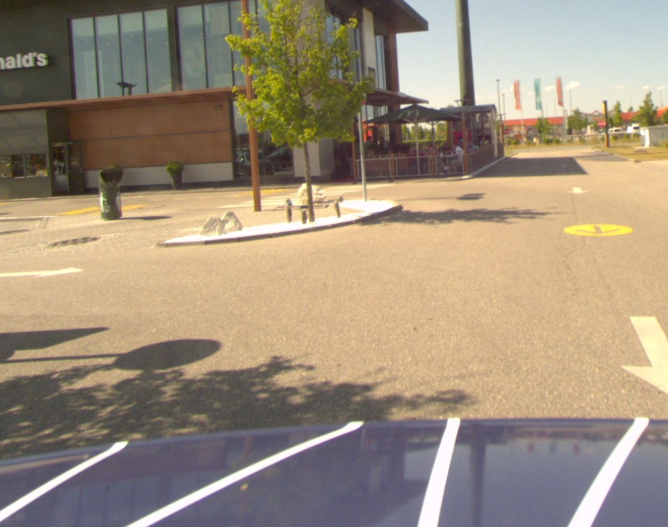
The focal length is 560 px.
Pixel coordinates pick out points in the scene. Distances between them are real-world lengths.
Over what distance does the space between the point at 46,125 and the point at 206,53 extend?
7.42 m

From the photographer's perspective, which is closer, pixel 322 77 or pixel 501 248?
pixel 501 248

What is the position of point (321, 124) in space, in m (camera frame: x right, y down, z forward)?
(-0.18, -2.61, 10.55)

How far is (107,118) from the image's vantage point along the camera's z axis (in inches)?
1033

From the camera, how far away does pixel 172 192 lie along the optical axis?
25.2m

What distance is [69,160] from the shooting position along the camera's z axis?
27.1 meters

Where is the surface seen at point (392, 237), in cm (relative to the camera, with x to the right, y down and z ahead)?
(104, -42, 946)

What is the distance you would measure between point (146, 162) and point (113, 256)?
16015mm

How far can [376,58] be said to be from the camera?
29.3m

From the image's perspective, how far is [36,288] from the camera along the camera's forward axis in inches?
338

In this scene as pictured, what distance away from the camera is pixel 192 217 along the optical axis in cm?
1598

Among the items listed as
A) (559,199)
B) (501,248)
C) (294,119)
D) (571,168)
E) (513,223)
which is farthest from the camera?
(571,168)

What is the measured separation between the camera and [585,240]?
806 centimetres

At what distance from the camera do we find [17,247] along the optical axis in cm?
1398

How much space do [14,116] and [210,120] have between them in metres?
8.45

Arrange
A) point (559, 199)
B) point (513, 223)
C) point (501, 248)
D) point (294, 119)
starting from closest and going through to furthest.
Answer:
point (501, 248), point (513, 223), point (294, 119), point (559, 199)

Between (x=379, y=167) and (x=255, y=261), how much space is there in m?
14.3

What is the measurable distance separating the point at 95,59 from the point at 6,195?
272 inches

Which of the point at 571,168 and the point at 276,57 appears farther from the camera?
the point at 571,168

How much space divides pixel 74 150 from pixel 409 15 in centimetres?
1772

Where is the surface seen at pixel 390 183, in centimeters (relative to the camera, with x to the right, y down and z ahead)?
(229, -304, 2147)

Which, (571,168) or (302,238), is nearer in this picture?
(302,238)

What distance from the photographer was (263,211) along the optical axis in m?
15.7
